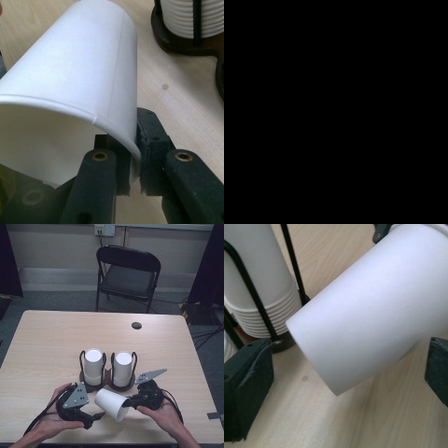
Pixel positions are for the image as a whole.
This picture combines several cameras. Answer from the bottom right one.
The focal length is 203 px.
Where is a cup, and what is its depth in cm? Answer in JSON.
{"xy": [392, 303], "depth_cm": 10.7}
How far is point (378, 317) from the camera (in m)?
0.107
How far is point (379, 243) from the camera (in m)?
0.125
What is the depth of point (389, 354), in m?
0.115
